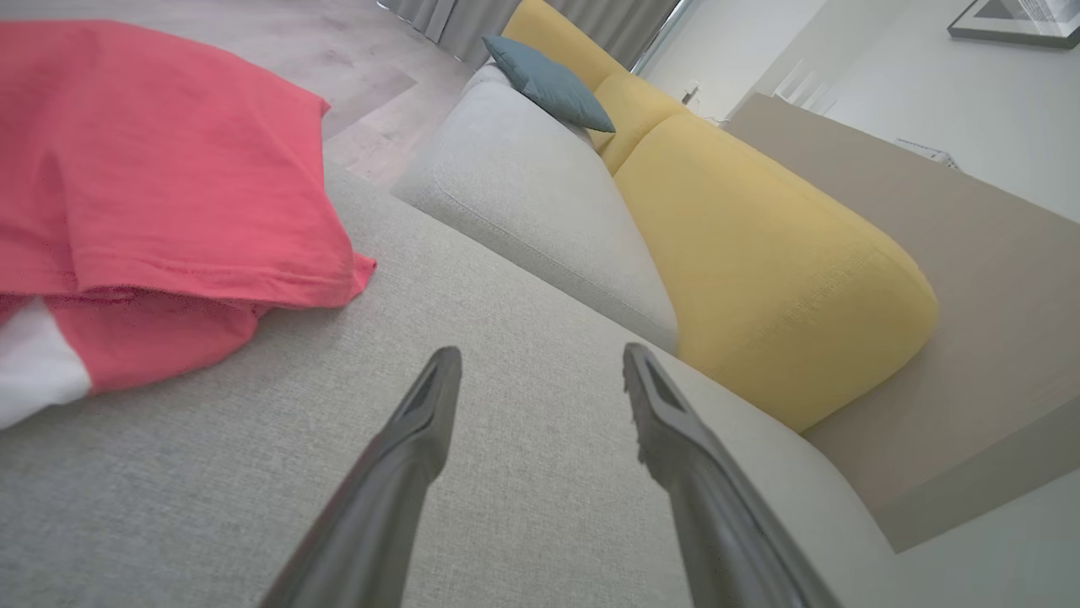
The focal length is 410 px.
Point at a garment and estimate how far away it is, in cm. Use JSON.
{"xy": [168, 168], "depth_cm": 18.8}
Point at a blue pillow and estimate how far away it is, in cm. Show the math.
Pixel: (548, 80)
Endpoints: (484, 37), (614, 131)
Apparent size = √((614 − 484)² + (131 − 37)²) = 160 px
Actual size ≈ 65.2 cm
Depth = focal length × actual size / apparent size = 410 × 65.2 / 160 = 167.1 cm
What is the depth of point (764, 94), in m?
1.661
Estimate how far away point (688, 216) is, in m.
1.036
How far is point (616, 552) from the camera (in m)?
0.260
